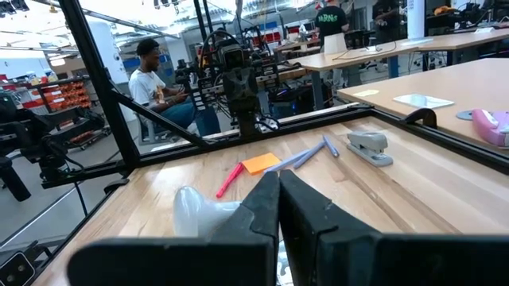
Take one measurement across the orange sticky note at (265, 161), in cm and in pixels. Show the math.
Real span ≈ 7.4 cm
Opposite edges: (246, 168), (277, 158)
Span in the image = sqrt((277 - 246)^2 + (168 - 158)^2) = 33 px
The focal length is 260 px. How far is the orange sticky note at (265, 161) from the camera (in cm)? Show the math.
Depth = focal length * real span / span in the image = 260 * 7.4 / 33 = 58.3 cm
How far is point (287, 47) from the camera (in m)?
4.175
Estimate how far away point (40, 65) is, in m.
4.413
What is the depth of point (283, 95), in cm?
274.7
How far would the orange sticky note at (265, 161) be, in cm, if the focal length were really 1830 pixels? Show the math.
Depth = focal length * real span / span in the image = 1830 * 7.4 / 33 = 410.4 cm
